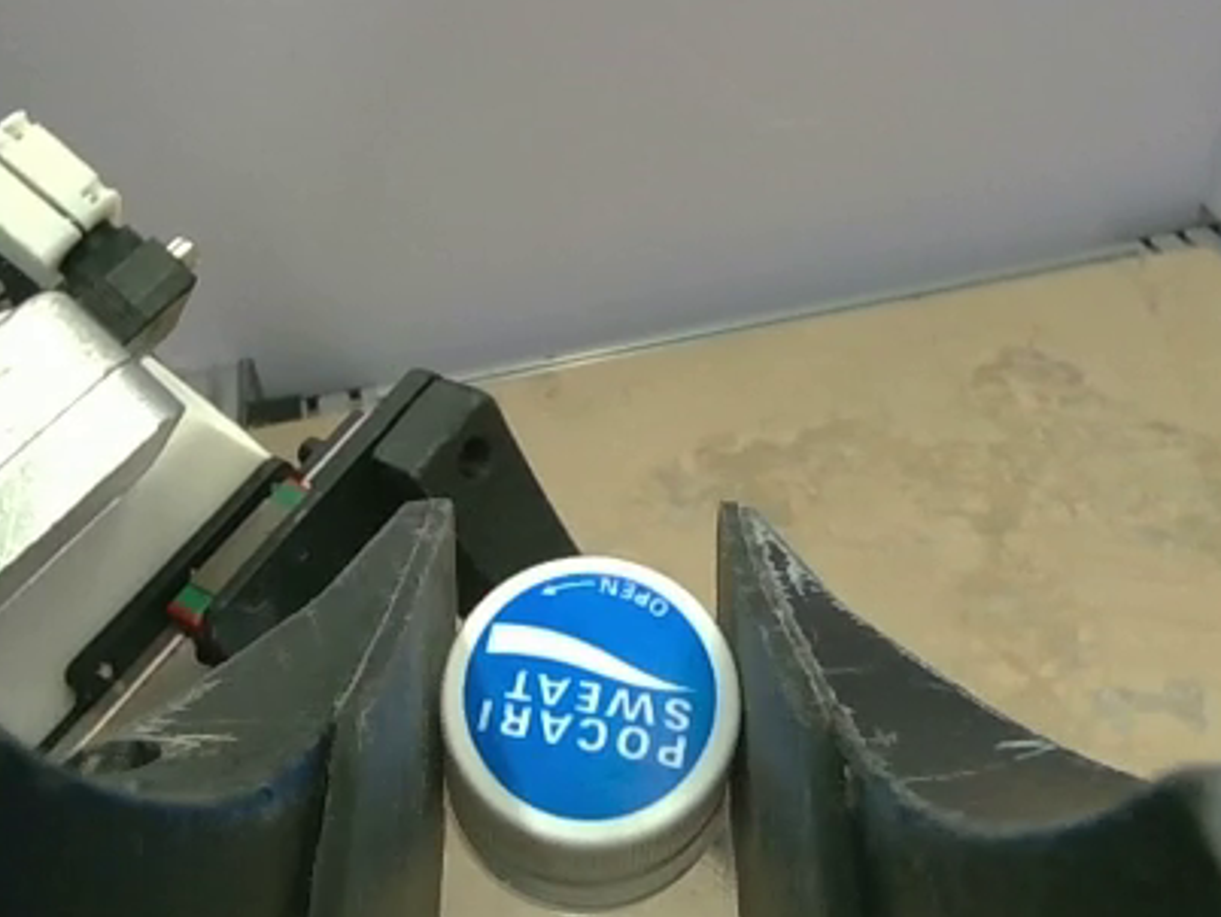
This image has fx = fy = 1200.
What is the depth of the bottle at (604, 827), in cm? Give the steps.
Actual size ≈ 2.7 cm
Endpoints: (454, 827), (724, 827)
Size in the image = 724 - 454 = 270 px
Depth = focal length · actual size / size in the image = 1200 · 2.7 / 270 = 12.0 cm
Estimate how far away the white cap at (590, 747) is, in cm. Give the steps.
Actual size ≈ 3.4 cm
Endpoints: (590, 557), (590, 906)
Size in the image = 906 - 557 = 349 px
Depth = focal length · actual size / size in the image = 1200 · 3.4 / 349 = 11.7 cm
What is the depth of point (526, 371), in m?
0.815
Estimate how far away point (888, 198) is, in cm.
86.4
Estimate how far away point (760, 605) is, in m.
0.108
